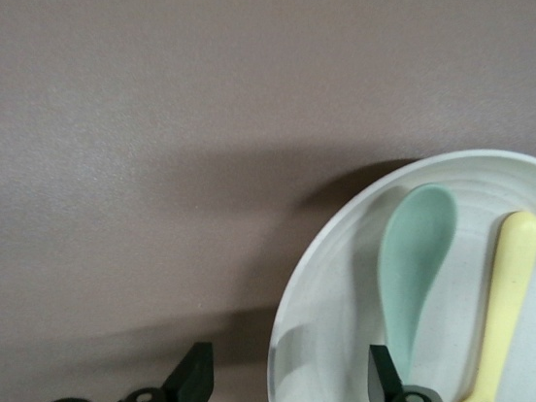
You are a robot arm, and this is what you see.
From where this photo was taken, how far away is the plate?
approximately 18.9 cm
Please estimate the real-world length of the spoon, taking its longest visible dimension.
approximately 7.8 cm
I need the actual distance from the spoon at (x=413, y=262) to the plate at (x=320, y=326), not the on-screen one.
approximately 5.5 cm
